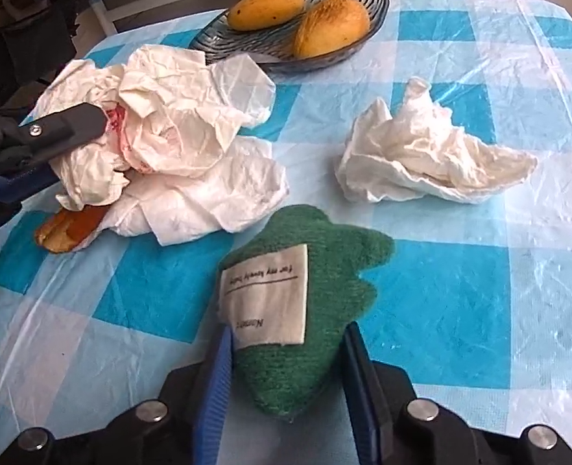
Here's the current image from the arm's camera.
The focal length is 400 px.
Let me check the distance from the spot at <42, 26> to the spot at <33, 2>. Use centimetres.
They're about 60.4 cm apart.
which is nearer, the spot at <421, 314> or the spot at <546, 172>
the spot at <421, 314>
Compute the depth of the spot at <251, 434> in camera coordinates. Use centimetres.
I'd estimate 11.3 cm.
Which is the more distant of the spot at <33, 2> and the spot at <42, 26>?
I'd go with the spot at <33, 2>.
